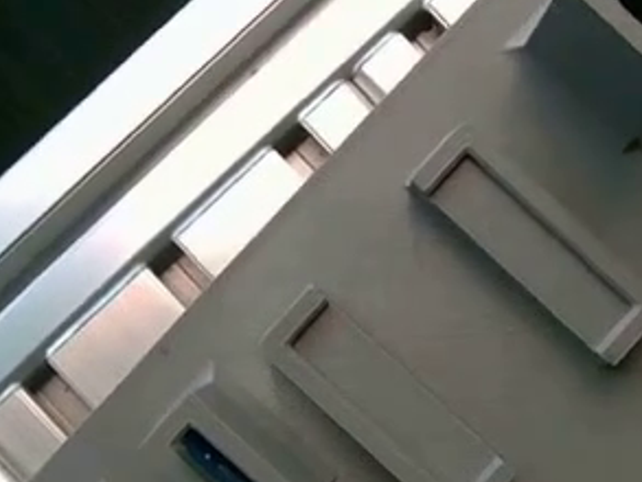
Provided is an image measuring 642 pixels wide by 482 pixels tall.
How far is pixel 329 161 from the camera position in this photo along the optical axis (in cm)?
19.5

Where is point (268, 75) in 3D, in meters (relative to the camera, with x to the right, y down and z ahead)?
(-0.012, -0.038, 0.204)

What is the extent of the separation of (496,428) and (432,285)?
3.4cm

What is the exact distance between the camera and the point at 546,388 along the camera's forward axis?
188 mm

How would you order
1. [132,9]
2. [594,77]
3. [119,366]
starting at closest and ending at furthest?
[594,77]
[119,366]
[132,9]

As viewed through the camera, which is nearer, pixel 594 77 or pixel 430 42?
pixel 594 77

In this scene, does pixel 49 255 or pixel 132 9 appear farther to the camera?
pixel 132 9

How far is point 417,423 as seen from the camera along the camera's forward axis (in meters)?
0.180

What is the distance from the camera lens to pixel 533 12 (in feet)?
0.641

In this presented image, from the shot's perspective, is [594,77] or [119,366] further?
[119,366]

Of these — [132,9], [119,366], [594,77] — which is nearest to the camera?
[594,77]

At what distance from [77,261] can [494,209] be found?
0.312 ft

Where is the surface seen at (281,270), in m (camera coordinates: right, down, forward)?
(-0.008, 0.007, 0.193)

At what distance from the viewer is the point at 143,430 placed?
0.632 ft

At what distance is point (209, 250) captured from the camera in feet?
0.657

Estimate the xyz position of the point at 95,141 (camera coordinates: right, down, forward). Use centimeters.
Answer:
(-5.1, -2.3, 20.3)

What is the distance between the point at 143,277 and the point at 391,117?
6.7 centimetres

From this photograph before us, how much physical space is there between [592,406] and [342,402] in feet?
0.185

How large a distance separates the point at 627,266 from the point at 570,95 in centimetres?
4.0

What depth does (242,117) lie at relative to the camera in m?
0.203

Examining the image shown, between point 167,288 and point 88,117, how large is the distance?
0.141 feet

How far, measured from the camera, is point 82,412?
20.0 cm

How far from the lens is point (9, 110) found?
3.366 feet
